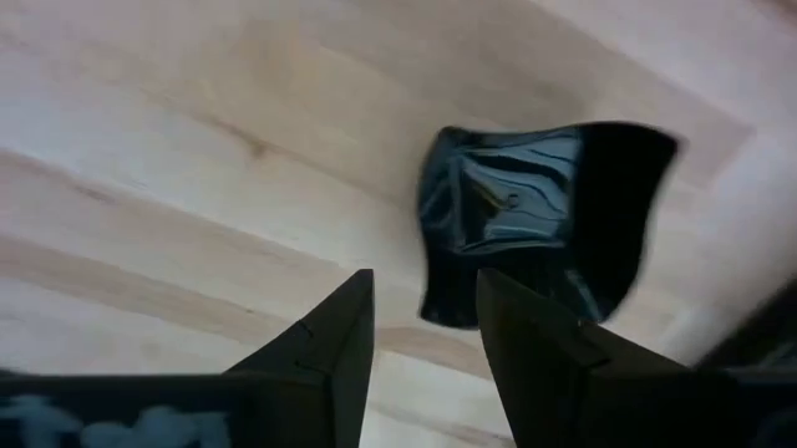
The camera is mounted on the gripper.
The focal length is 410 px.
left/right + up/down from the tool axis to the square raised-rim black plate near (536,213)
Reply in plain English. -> Approximately 4.7 centimeters to the right and 0.0 centimeters up.
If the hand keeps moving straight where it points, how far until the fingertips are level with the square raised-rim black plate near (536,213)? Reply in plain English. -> Estimated 6.2 centimeters.
